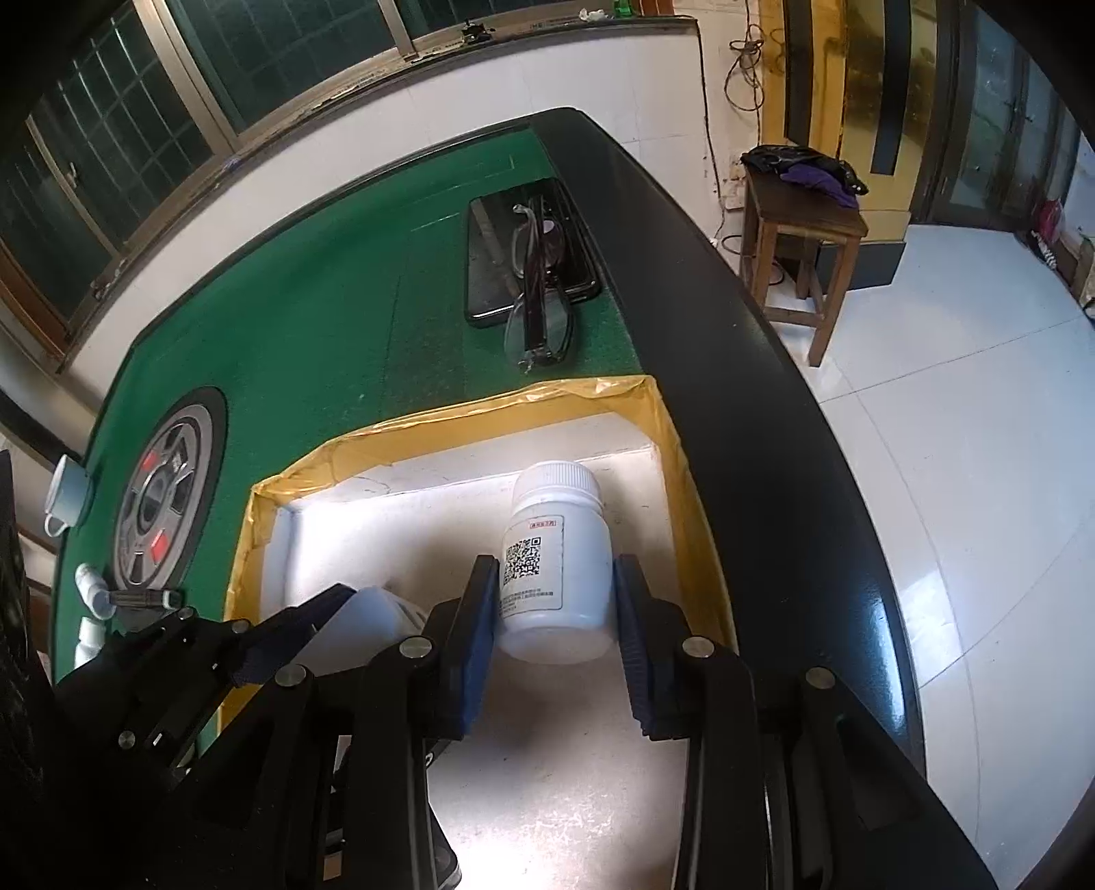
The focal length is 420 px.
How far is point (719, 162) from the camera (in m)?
1.054
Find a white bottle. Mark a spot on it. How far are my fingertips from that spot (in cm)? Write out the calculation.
Where the fingertips would meet: pixel (553, 578), depth ≈ 12.9 cm
White bottle: pixel (556, 606), depth ≈ 10.5 cm
Ahead = object depth - fingertip depth = 10.5 - 12.9 = -2.4 cm
Right of the fingertips ≈ 0.1 cm
Down from the fingertips ≈ 0.1 cm
Distance = √(ahead² + right² + down²) = √((-2.4)² + 0.1² + 0.1²) = 2.4 cm
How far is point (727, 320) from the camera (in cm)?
19.8
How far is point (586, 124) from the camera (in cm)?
37.3
